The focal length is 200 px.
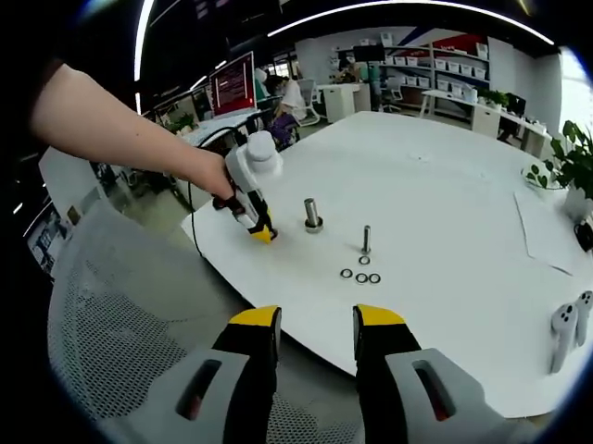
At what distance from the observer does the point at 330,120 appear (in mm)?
3121

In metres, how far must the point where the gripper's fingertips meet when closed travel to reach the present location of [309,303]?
0.155

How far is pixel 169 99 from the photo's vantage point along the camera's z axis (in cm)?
352.6

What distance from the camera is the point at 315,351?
21.5 cm

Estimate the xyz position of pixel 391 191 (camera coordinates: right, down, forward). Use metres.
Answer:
(0.193, -0.072, 0.423)

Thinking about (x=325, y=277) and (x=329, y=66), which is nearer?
(x=325, y=277)

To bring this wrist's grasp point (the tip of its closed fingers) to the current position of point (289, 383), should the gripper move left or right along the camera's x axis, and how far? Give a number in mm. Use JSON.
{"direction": "left", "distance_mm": 35}

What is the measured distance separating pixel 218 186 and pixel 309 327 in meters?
0.237

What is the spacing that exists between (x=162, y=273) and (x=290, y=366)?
372 millimetres

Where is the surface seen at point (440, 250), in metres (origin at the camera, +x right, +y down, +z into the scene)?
(0.229, 0.049, 0.282)

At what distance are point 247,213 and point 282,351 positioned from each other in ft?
0.701

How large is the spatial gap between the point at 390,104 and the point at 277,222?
4481mm

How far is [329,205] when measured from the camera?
0.425m

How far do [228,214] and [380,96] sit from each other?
3994mm

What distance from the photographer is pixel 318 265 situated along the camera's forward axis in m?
0.316

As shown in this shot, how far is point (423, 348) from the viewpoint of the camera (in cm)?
18.0

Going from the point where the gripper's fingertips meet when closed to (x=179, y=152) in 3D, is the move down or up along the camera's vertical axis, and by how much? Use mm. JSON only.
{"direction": "up", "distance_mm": 150}

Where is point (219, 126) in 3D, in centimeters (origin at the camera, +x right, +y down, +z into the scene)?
(-33.6, -36.1, 62.2)

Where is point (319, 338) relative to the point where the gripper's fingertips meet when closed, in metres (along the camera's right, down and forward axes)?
(0.003, 0.099, 0.100)

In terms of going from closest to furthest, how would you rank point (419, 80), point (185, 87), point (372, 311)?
point (372, 311) → point (419, 80) → point (185, 87)

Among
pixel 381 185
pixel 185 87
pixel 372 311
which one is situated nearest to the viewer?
pixel 372 311

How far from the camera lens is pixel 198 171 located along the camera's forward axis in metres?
0.239

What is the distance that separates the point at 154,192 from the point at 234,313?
12.756 feet

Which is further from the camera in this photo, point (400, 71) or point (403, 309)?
point (400, 71)

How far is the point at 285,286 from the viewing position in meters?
0.298

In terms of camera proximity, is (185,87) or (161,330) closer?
(161,330)

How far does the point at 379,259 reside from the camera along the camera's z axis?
30.1 cm
